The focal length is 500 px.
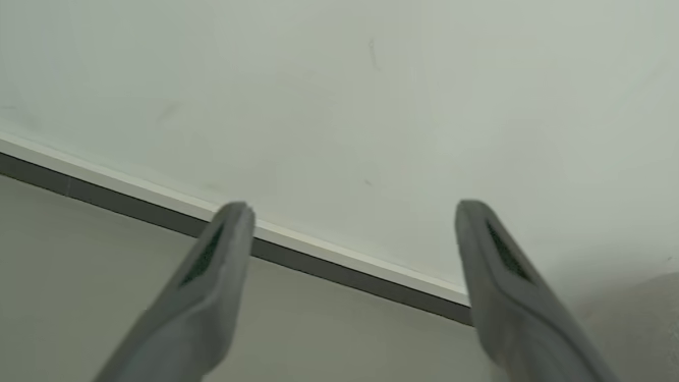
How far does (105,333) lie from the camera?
1.948ft

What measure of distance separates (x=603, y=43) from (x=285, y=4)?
36.8cm

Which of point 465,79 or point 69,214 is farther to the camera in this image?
point 69,214

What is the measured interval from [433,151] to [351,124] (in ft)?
0.38

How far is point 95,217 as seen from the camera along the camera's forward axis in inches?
27.99

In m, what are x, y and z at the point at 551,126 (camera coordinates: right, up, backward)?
(0.271, 0.083, -0.632)

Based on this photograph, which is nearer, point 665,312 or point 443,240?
point 665,312

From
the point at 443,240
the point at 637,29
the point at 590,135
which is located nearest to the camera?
the point at 637,29

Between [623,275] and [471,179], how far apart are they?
31.7 cm

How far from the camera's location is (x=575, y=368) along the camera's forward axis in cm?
6.8

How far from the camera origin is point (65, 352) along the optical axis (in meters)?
0.56

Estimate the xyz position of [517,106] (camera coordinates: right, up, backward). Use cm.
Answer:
(22.3, 10.6, -61.6)

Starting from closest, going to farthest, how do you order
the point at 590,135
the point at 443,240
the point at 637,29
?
the point at 637,29, the point at 590,135, the point at 443,240

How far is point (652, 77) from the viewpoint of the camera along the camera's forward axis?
586mm

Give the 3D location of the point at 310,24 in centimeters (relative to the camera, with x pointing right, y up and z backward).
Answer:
(-3.2, 19.1, -56.7)

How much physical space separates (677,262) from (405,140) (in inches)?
18.93

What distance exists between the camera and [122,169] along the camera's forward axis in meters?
0.69

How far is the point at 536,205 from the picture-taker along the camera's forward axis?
706 mm

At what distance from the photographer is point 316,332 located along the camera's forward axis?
72.0 centimetres

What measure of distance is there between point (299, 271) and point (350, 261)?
0.09 meters

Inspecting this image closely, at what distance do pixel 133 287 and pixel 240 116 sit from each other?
0.27 m

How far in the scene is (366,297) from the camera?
81.3 centimetres

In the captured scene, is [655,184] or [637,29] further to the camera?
[655,184]
